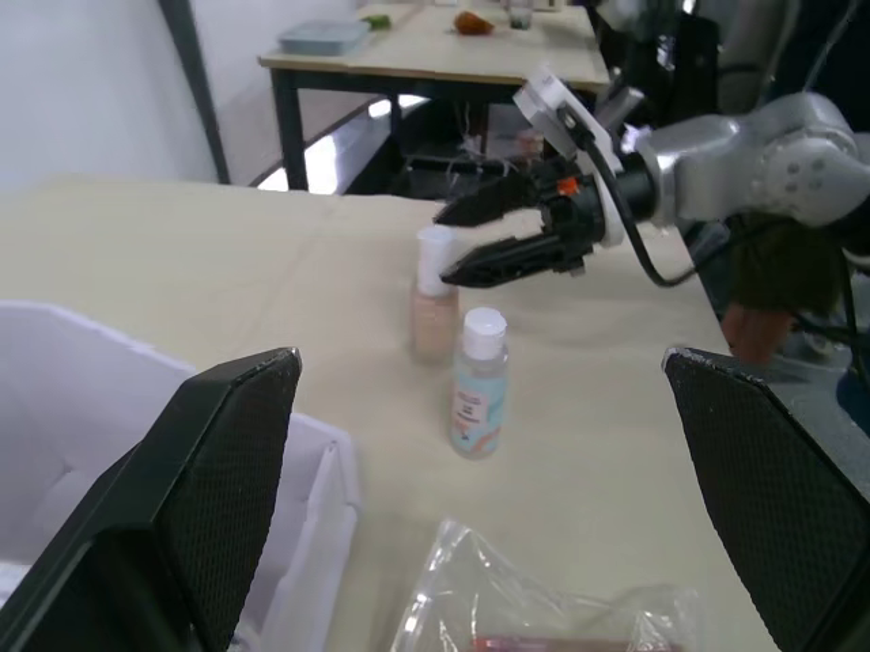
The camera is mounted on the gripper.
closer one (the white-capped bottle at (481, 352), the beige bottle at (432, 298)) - the white-capped bottle
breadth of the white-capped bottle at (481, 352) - 0.030 metres
